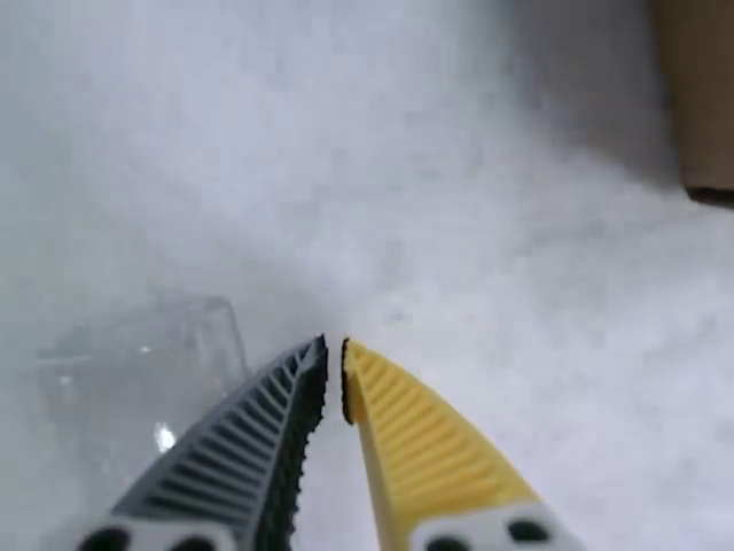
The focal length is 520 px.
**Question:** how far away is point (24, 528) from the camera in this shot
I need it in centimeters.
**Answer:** 15.0 cm

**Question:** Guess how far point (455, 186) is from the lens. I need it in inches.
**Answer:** 5.0 in

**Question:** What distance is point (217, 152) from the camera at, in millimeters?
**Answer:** 131 mm

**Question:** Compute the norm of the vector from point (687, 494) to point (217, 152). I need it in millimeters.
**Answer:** 149 mm

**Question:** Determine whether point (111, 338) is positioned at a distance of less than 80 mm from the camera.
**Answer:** no

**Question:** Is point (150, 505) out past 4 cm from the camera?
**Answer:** yes

